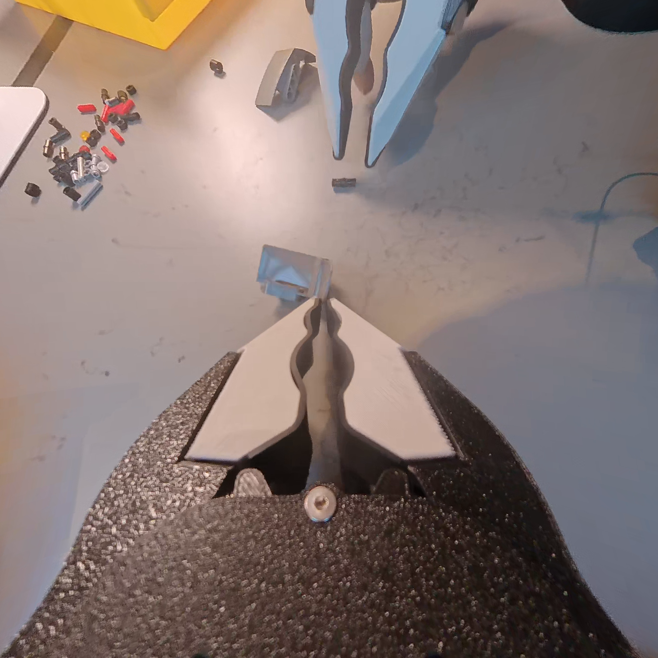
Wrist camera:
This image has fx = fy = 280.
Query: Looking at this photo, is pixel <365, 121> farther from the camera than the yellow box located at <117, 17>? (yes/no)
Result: No.
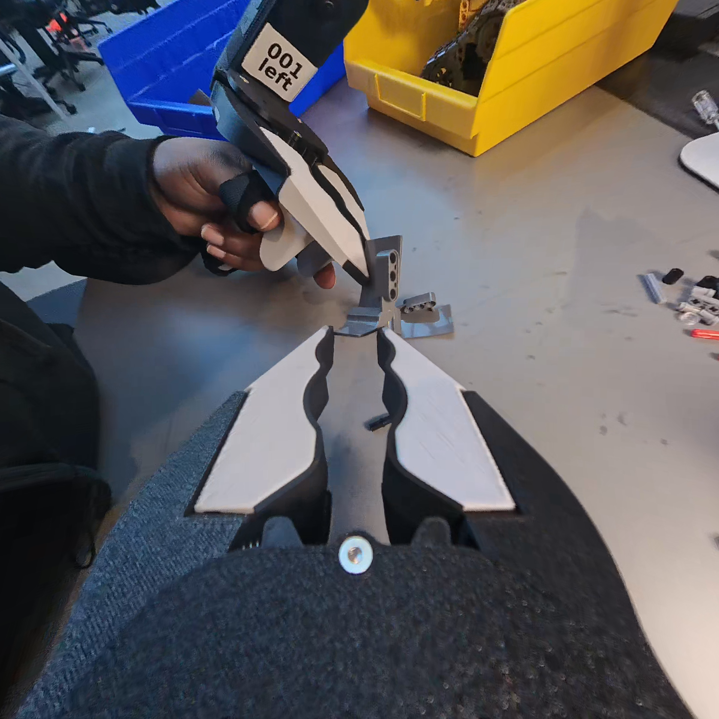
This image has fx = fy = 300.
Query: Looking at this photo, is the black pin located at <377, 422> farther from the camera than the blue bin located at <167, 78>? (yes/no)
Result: No.
